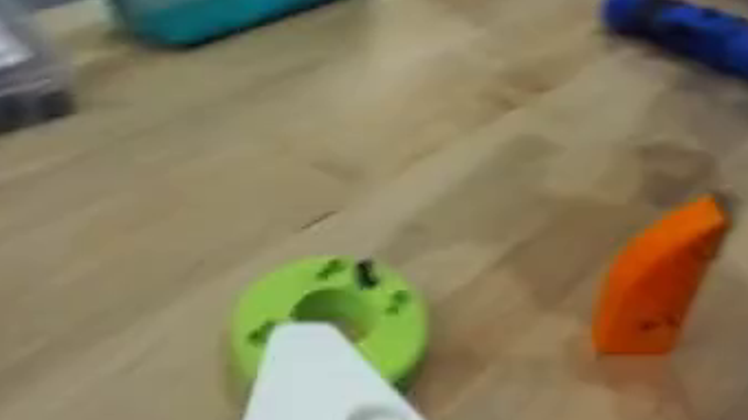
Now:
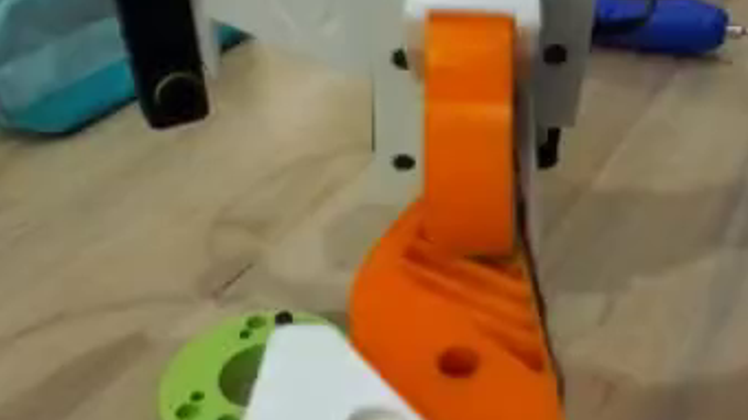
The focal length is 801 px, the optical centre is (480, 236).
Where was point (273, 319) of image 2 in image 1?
[353, 267]
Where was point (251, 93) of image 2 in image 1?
[364, 45]
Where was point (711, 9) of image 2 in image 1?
out of view
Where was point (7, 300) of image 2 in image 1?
[106, 194]
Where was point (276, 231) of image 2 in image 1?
[365, 183]
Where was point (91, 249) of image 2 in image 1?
[190, 163]
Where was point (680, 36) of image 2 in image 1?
out of view
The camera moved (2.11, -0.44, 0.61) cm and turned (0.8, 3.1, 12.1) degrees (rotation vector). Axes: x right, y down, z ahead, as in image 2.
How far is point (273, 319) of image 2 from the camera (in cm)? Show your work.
Match in image 1: (353, 267)
Lens distortion: small
With the camera's turn undone = (353, 267) rotated by (-0.8, -3.1, -12.1) degrees = (319, 309)
Shift in x = 319 − 273 = 46 px
Pixels from centre = 319 − 480 = -161 px
Depth = (focal length × move right − pixels from centre × move ahead) / shift = (801 × 2.11 − (-161) × 0.61) / 46 = (1690.11 − (-98.21)) / 46 = 1788.32 / 46 = 38.9 cm
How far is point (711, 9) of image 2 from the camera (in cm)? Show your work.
Match in image 1: out of view, so can't triangulate
Depth by eye ≈ 64.5 cm
